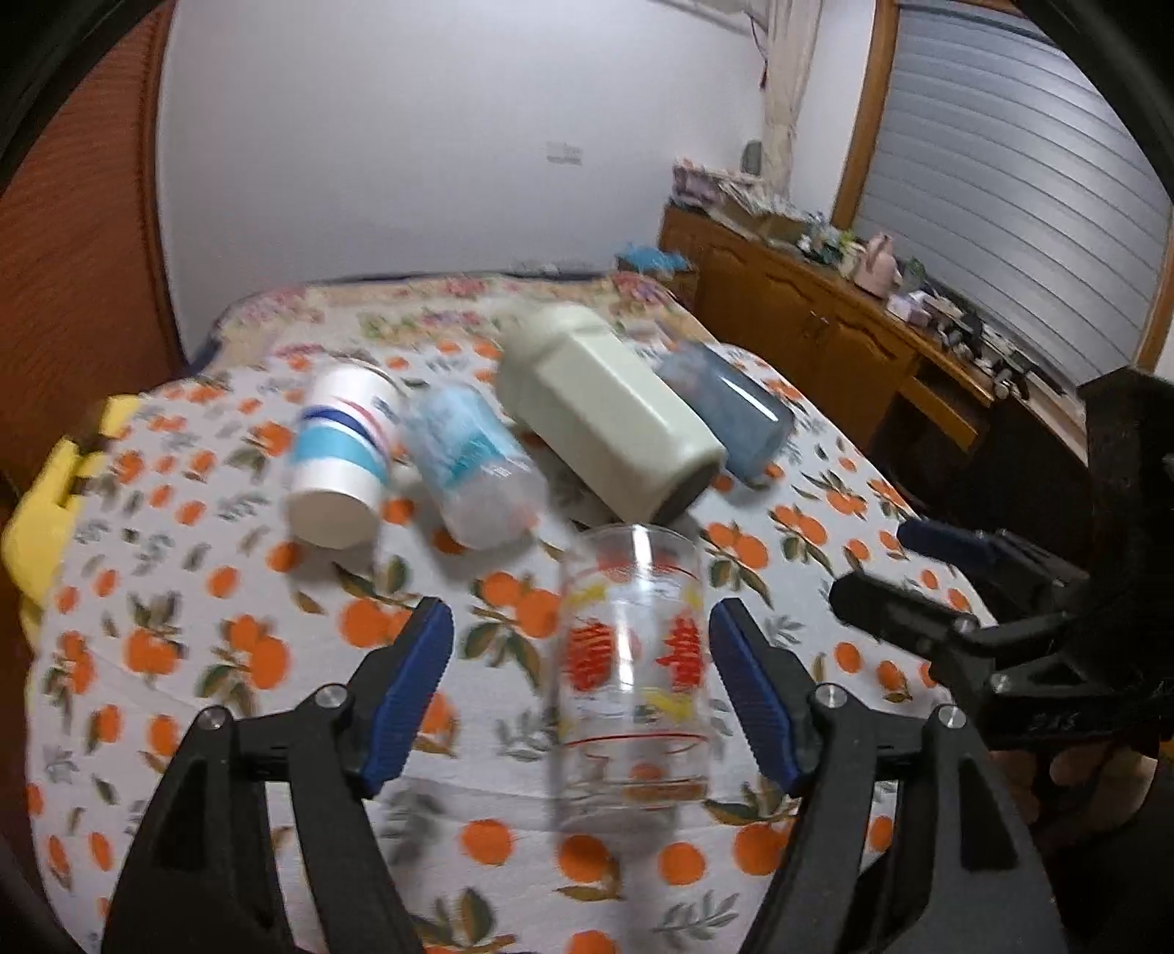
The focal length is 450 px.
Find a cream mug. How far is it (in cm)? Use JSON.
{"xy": [610, 426], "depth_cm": 23.2}
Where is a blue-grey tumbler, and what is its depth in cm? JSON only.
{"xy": [727, 412], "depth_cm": 29.8}
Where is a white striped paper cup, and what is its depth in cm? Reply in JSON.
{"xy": [342, 456], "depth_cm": 19.3}
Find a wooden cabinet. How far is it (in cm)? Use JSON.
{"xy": [822, 323], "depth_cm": 135.1}
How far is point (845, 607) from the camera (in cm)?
12.7
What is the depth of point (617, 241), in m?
2.122
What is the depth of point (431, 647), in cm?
10.1
